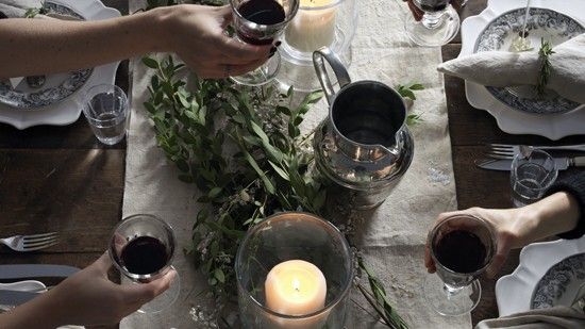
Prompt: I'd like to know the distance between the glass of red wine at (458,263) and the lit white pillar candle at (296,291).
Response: Approximately 0.22 meters.

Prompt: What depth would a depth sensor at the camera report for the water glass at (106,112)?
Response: Looks like 1.78 meters.

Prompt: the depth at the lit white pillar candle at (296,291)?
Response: That's 1.57 meters.

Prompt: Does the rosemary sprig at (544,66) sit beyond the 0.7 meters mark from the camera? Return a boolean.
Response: True

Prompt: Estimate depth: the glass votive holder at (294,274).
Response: Depth: 1.59 meters.

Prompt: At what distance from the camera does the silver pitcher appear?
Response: About 1.65 meters.

